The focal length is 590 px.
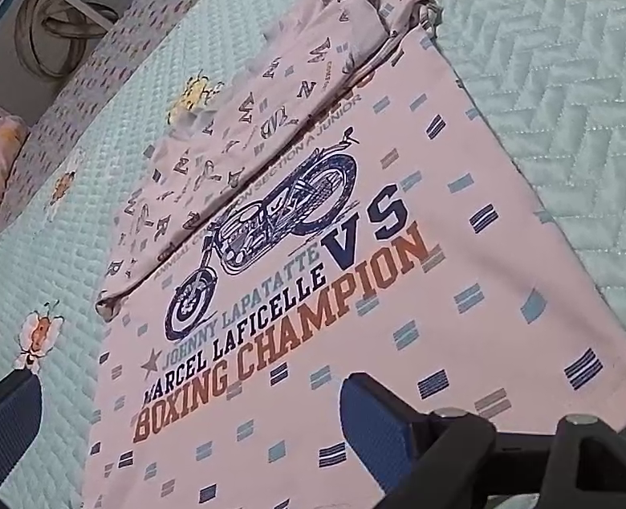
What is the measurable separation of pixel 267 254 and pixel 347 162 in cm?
7.9

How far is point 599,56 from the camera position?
0.26 meters

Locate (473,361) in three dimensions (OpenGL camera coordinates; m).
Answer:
(0.066, -0.043, -0.236)

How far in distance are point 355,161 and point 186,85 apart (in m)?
0.45

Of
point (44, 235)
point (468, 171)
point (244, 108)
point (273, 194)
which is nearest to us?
point (468, 171)

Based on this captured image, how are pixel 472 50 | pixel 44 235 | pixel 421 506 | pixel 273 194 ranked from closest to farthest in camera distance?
pixel 421 506 → pixel 472 50 → pixel 273 194 → pixel 44 235

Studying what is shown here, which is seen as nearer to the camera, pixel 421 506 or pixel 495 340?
pixel 421 506

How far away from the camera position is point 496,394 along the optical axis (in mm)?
221

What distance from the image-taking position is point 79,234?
2.481 ft

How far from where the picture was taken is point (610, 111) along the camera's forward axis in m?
0.24

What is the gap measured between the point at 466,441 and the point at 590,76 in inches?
9.26

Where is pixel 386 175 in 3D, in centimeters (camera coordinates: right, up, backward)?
(4.3, 4.5, -34.1)

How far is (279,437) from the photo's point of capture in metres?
0.29

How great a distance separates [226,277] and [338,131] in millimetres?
127

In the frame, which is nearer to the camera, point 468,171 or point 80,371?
point 468,171

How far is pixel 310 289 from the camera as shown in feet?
1.11

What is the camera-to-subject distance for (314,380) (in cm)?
29.9

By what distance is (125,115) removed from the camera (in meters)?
0.90

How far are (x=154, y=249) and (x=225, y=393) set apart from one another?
20.5cm

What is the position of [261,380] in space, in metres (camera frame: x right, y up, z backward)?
(-0.027, -0.070, -0.328)

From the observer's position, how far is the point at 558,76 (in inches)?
10.96

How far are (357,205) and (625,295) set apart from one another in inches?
7.00
